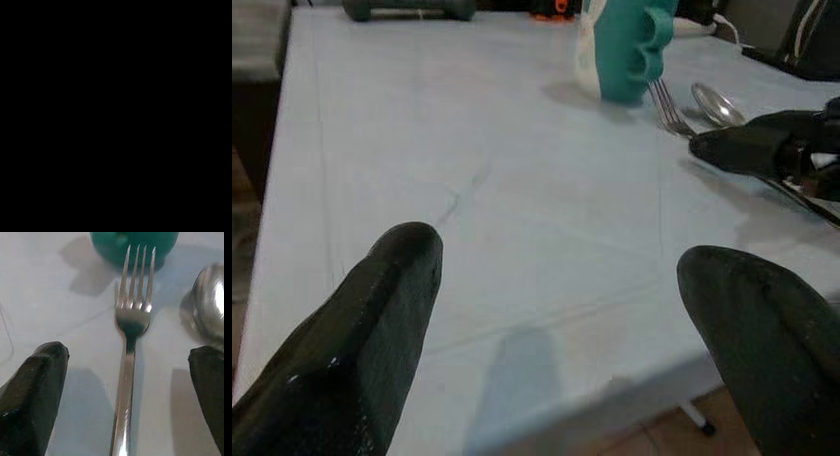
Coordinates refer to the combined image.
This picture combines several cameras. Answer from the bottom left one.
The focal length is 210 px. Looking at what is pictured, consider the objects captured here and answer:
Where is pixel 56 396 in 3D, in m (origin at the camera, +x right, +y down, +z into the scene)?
(-0.022, 0.021, 0.085)

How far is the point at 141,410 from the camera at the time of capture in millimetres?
104

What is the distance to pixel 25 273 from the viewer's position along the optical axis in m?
0.176

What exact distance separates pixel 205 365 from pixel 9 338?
0.111 m

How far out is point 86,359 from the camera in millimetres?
121

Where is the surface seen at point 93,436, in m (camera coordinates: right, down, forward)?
(-0.008, 0.041, 0.094)

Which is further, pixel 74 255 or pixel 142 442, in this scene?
pixel 74 255

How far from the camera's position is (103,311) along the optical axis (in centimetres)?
14.7

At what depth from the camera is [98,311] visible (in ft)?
0.480

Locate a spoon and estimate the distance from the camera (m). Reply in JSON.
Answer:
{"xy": [221, 308], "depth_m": 0.127}

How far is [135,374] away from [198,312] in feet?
0.190

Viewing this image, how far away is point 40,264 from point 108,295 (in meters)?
0.075

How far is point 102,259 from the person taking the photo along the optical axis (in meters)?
0.194

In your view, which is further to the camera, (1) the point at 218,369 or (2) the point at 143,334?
(2) the point at 143,334

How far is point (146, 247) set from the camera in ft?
0.473

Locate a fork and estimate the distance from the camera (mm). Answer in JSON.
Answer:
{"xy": [131, 324], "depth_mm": 136}

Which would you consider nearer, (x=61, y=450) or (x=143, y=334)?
(x=61, y=450)

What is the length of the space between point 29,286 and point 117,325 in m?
0.080

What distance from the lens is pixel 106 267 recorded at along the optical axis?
0.183 meters
